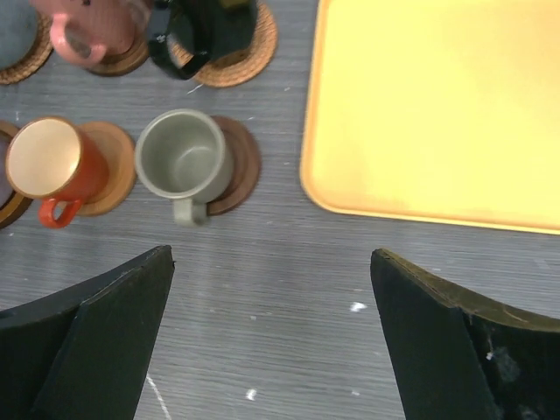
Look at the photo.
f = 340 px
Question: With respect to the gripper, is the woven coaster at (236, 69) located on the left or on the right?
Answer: Left, judging by the image.

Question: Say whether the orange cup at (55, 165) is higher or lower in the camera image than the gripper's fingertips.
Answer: The orange cup at (55, 165) is higher in the camera image.

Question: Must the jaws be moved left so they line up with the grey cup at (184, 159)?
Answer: yes

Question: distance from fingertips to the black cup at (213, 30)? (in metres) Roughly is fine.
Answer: 0.20 m in a straight line.

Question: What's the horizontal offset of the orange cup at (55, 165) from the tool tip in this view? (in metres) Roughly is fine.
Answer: It's 0.16 m to the left.

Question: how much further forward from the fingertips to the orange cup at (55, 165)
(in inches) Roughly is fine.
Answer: 4 in or so.

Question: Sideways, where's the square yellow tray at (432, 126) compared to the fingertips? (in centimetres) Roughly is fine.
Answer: Roughly 13 cm to the right.

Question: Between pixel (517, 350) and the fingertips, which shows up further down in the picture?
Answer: In the picture, pixel (517, 350) appears further down.

